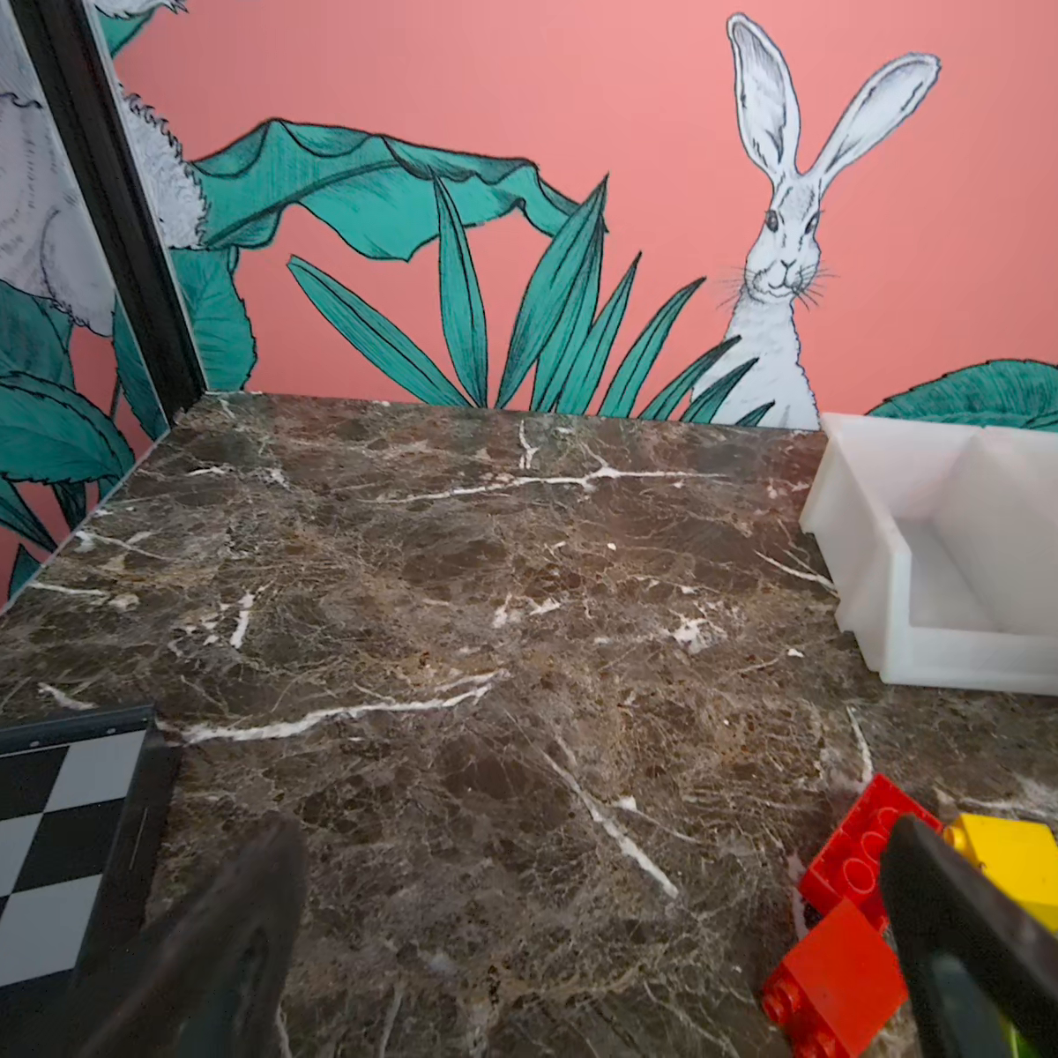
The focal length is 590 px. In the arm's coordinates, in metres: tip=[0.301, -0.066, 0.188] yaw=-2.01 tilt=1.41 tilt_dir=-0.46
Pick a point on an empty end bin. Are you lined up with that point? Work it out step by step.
Empty end bin: pixel (939, 586)
Going straight down, the gripper lands: below the image
Gap right in the image ≈ 0.264 m
Gap up in the image ≈ 0.258 m
Image right, in the arm's axes = (cos(yaw), sin(yaw)) = (cos(-2.01), sin(-2.01)) = (-0.425, -0.905)
Image up, in the arm's axes = (-sin(yaw), cos(yaw)) = (0.905, -0.425)
Move = gap right × image right + gap up × image up = 0.264 × (-0.425, -0.905) + 0.258 × (0.905, -0.425) = (0.121, -0.349) m
Target = tip + move = (0.301, -0.066) + (0.121, -0.349) = (0.422, -0.415) m
Length of the move = √(0.121² + (-0.349)²) = 0.369 m
Lined up (within 0.02 m)? 0.369 ≥ 0.02, so no
